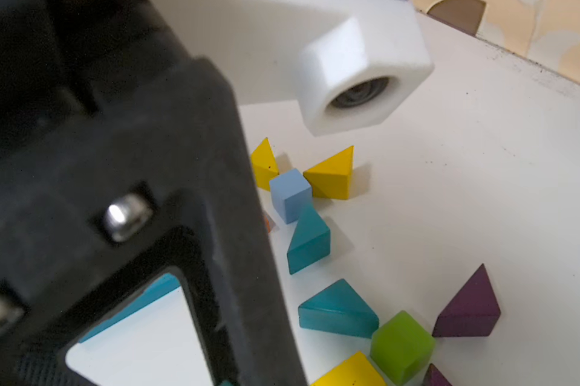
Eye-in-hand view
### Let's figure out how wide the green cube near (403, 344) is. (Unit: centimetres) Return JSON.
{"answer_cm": 3.8}

